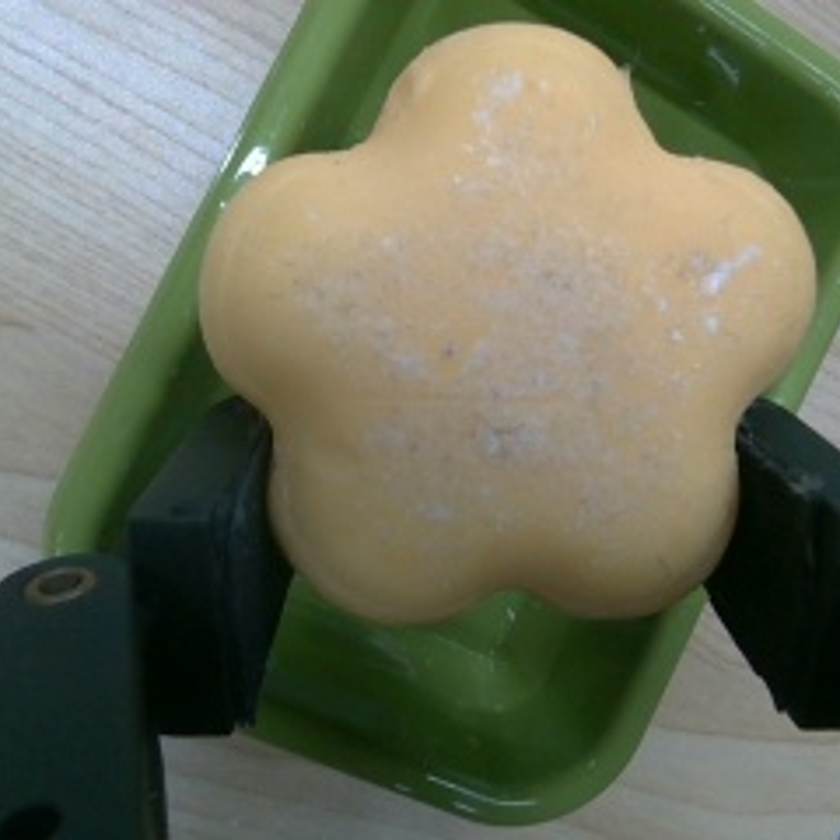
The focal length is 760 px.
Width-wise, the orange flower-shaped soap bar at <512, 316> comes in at 6 centimetres.
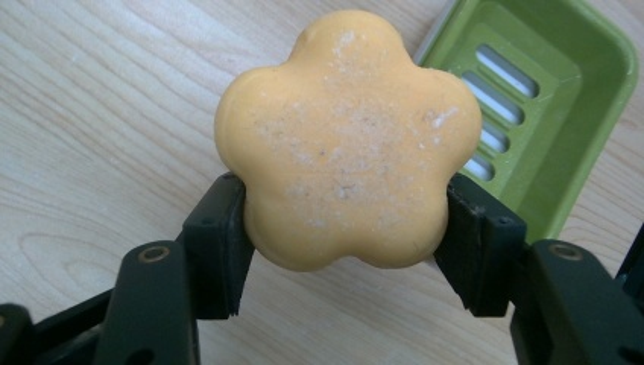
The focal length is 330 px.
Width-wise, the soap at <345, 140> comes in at 6 centimetres.
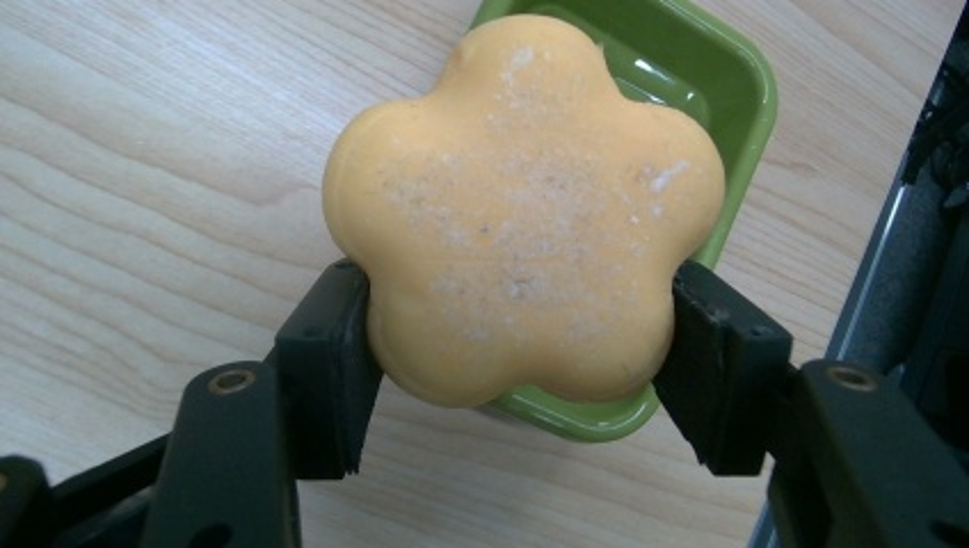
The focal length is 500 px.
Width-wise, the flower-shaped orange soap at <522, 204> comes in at 6 centimetres.
